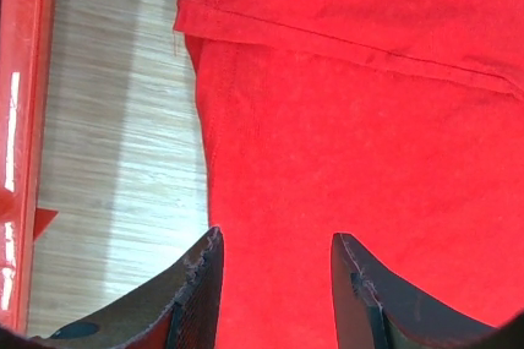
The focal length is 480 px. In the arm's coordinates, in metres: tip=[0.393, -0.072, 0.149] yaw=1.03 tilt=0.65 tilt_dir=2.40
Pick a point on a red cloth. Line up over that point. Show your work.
Red cloth: at (413, 141)
Where the gripper would land: (249, 157)
Offset right in the picture ≈ 0.098 m
Offset up in the picture ≈ 0.008 m
Picture right, in the arm's axes = (cos(yaw), sin(yaw)) = (cos(1.03), sin(1.03)) = (0.515, 0.857)
Picture up, in the arm's axes = (-sin(yaw), cos(yaw)) = (-0.857, 0.515)
Move = offset right * picture right + offset up * picture up = 0.098 * (0.515, 0.857) + 0.008 * (-0.857, 0.515) = (0.044, 0.088) m
Target = tip + move = (0.393, -0.072) + (0.044, 0.088) = (0.437, 0.016) m
Distance to move = sqrt(0.044^2 + 0.088^2) = 0.098 m
Already lined up (within 0.02 m)? 0.098 >= 0.02, so no
